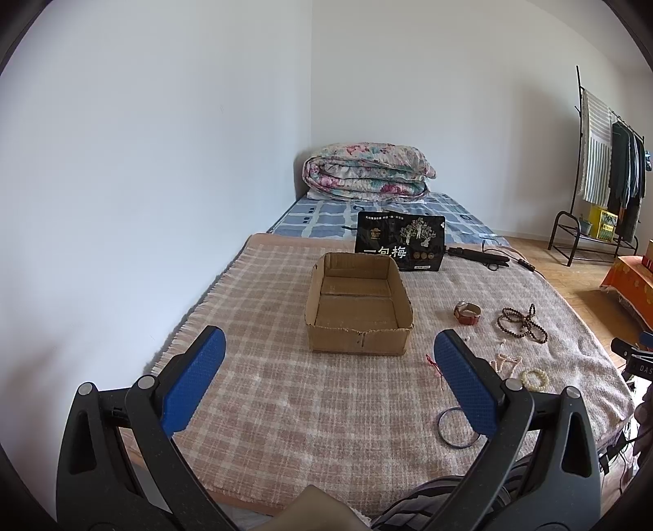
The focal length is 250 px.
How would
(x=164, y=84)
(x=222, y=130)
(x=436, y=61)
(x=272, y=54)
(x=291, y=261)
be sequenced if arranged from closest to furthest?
1. (x=164, y=84)
2. (x=222, y=130)
3. (x=291, y=261)
4. (x=272, y=54)
5. (x=436, y=61)

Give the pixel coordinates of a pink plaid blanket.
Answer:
(286, 388)

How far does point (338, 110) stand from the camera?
158.4 centimetres

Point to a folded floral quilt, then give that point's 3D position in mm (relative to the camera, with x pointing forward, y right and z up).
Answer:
[367, 172], at (1317, 219, 468)

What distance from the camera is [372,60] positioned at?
53.99 inches

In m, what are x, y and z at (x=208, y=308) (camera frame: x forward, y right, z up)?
(0.481, -0.252, -0.107)

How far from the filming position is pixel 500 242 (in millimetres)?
877

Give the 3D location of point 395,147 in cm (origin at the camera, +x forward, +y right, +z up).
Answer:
(126.4, 37.2, 60.6)

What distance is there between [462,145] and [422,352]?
177.5 cm

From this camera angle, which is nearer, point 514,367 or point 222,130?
point 514,367

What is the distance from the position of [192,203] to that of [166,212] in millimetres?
91

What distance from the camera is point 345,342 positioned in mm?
369

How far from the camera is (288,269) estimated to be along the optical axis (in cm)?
64.4

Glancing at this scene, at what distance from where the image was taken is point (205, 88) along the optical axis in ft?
1.386

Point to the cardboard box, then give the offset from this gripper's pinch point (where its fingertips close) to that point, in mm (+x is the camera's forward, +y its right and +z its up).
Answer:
(359,302), offset (384, 66, -59)

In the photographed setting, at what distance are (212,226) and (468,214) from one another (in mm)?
1286

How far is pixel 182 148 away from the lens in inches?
16.01

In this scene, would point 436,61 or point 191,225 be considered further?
point 436,61

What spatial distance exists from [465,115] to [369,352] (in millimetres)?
1897

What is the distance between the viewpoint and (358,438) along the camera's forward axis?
0.845 ft
